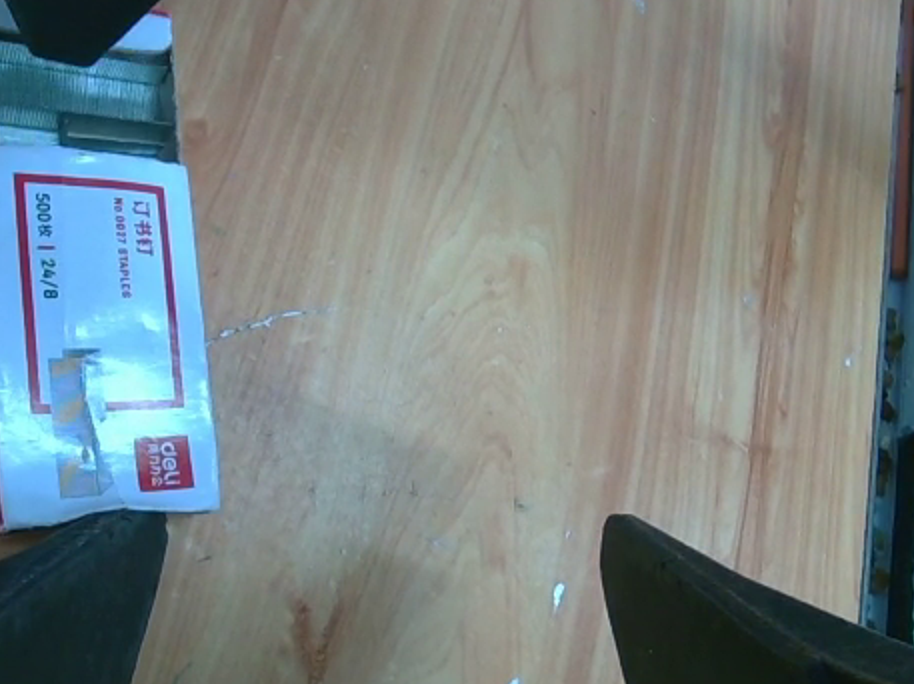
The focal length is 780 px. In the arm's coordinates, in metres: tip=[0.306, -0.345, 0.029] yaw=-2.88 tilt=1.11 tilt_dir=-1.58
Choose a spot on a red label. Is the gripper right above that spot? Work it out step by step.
Red label: pixel (161, 457)
Spot straight below the gripper: (319, 525)
Gap right in the image ≈ -0.038 m
Gap up in the image ≈ 0.010 m
Image right, in the arm's axes = (cos(yaw), sin(yaw)) = (cos(-2.88), sin(-2.88)) = (-0.966, -0.259)
Image up, in the arm's axes = (-sin(yaw), cos(yaw)) = (0.259, -0.966)
Move = gap right × image right + gap up × image up = -0.038 × (-0.966, -0.259) + 0.010 × (0.259, -0.966) = (0.039, 0.000) m
Goal = tip + move = (0.306, -0.345) + (0.039, 0.000) = (0.345, -0.345) m
Length of the move = √(0.039² + 0.000²) = 0.039 m
Lined up (within 0.02 m)? 0.039 ≥ 0.02, so no
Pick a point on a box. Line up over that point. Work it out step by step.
Box: pixel (77, 193)
Spot straight below the gripper: (319, 525)
Gap right in the image ≈ -0.056 m
Gap up in the image ≈ 0.056 m
Image right, in the arm's axes = (cos(yaw), sin(yaw)) = (cos(-2.88), sin(-2.88)) = (-0.966, -0.259)
Image up, in the arm's axes = (-sin(yaw), cos(yaw)) = (0.259, -0.966)
Move = gap right × image right + gap up × image up = -0.056 × (-0.966, -0.259) + 0.056 × (0.259, -0.966) = (0.069, -0.040) m
Goal = tip + move = (0.306, -0.345) + (0.069, -0.040) = (0.375, -0.385) m
Length of the move = √(0.069² + (-0.040)²) = 0.080 m
Lined up before moving (within 0.02 m)? 0.080 ≥ 0.02, so no
